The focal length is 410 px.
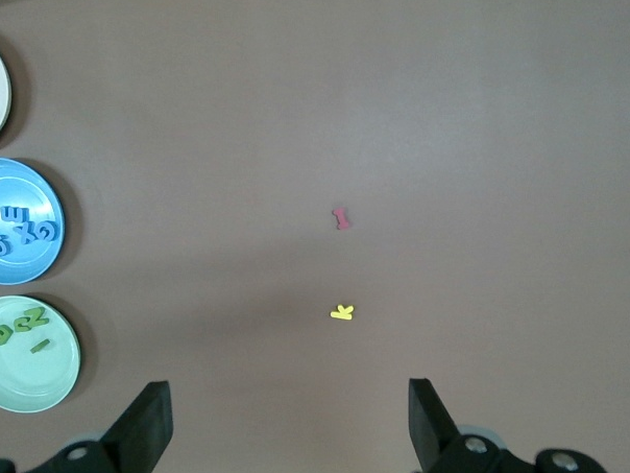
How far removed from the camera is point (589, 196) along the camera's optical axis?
58.4 centimetres

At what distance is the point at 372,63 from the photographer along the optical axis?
584mm

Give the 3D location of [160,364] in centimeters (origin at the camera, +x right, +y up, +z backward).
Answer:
(-25.7, -21.3, -66.6)

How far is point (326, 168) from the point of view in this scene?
607 millimetres

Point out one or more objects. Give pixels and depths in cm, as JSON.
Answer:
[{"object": "round blue plate", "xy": [44, 260], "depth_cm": 64.0}]

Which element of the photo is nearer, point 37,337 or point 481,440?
point 481,440

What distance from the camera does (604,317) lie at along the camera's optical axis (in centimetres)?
60.5

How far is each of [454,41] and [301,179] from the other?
293 millimetres

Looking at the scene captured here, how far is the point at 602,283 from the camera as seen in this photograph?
59.8cm

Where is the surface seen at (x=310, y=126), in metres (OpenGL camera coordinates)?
(-0.007, 0.163, -0.601)

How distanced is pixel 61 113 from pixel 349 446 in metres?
0.704

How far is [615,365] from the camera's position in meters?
0.613

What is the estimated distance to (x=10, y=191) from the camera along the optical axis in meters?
0.639

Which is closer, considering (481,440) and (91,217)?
(481,440)

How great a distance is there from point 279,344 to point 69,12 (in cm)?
59.9

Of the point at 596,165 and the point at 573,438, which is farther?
the point at 573,438

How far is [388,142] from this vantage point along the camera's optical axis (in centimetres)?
59.6

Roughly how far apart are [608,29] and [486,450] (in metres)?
0.676
